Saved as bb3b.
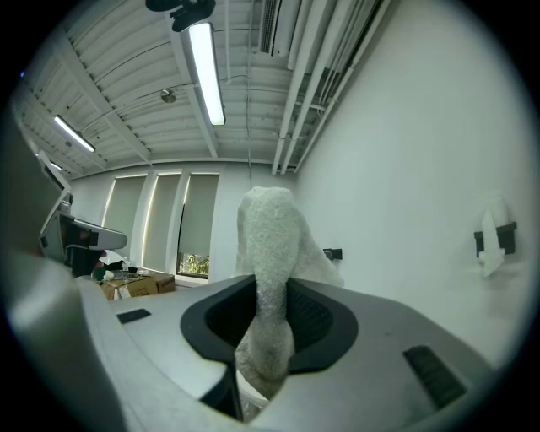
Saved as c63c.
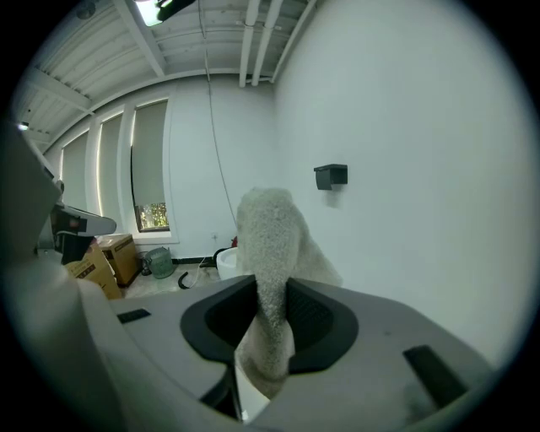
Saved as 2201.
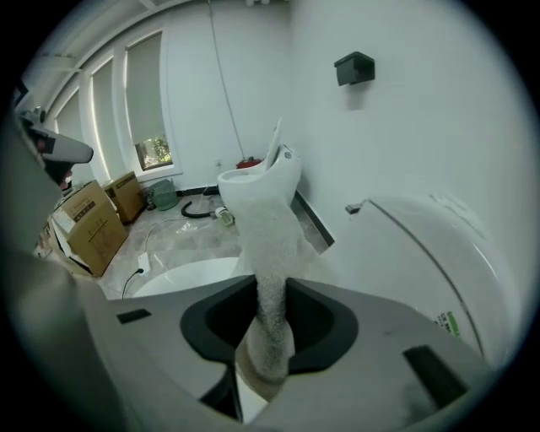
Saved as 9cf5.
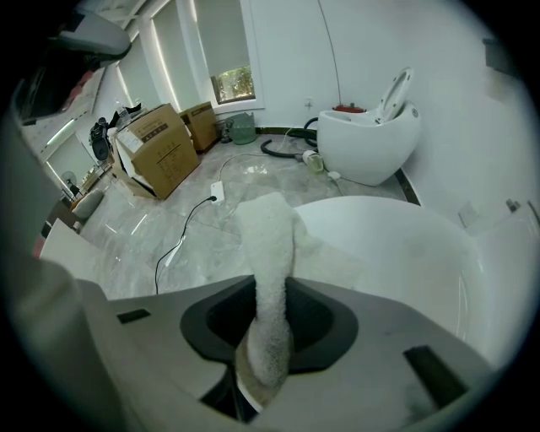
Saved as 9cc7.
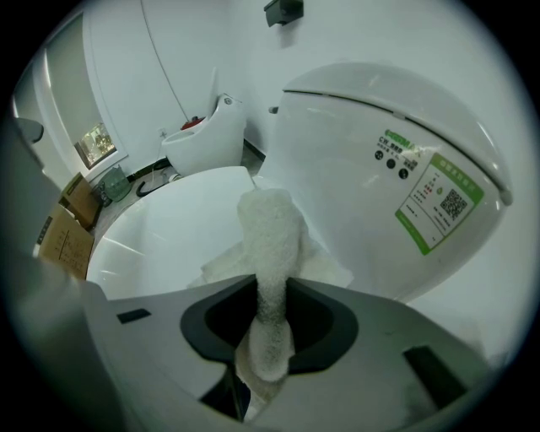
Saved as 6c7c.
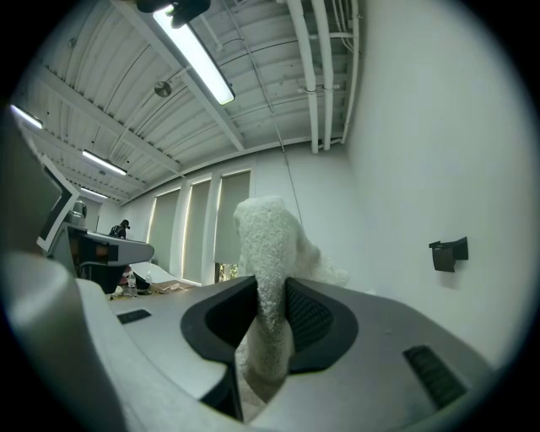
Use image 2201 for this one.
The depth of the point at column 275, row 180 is 2.8 feet.
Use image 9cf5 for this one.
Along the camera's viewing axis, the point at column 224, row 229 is 2.3 feet out.
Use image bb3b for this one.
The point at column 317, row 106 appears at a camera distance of 3.8 feet.
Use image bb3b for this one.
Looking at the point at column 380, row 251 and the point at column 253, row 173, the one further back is the point at column 253, row 173.
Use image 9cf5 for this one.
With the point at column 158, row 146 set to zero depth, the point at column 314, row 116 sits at 1.6 feet.
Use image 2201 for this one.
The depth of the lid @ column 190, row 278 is 0.8 feet.
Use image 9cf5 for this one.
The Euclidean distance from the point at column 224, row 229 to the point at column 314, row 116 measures 5.0 feet.
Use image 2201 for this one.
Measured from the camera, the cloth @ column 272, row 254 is 0.3 feet away.
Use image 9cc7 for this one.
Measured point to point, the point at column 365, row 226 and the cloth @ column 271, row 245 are 0.4 feet apart.
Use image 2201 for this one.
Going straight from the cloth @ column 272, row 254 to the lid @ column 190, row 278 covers 0.9 feet.
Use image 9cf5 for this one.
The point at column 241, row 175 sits 3.4 feet from the camera.
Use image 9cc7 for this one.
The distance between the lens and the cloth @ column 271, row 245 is 0.3 feet.
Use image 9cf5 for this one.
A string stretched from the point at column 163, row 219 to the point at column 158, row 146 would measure 1.9 feet.
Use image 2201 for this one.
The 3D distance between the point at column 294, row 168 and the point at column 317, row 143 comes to 1.0 feet.
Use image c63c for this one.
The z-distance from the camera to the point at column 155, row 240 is 4.9 feet.
